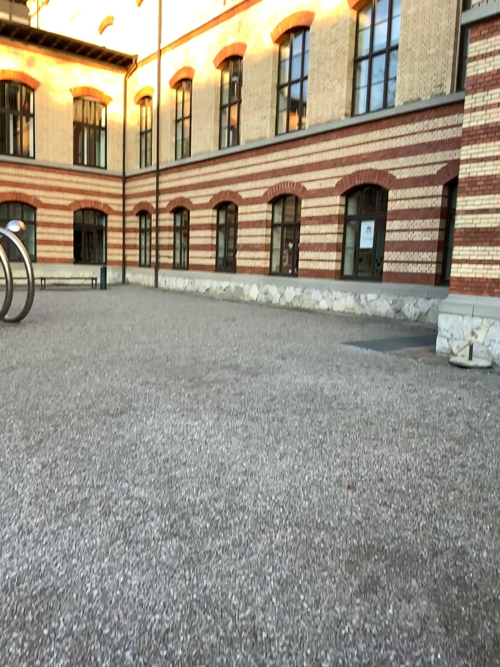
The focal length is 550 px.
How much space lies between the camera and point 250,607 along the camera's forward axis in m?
2.47

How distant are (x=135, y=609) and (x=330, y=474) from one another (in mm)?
1860

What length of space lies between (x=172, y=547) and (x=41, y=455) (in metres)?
1.58

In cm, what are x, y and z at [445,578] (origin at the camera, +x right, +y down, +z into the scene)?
(96, 123, 270)

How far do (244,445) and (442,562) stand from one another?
6.18 ft

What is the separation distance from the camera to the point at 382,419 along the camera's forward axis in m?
4.90

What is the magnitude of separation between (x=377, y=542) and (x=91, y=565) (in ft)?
4.99

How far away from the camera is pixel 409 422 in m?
4.84

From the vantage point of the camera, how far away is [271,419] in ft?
16.1

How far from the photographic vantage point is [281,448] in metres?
4.36

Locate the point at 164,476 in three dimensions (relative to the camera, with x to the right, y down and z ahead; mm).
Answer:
(-592, 1050, 3852)

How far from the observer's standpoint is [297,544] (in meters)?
3.00

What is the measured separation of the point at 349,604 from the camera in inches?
98.2

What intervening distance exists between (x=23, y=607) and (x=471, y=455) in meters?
3.25

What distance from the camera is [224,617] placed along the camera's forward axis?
2.40m

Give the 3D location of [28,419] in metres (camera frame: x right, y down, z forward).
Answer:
(-1.87, 0.79, 4.69)

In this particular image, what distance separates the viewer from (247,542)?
119 inches
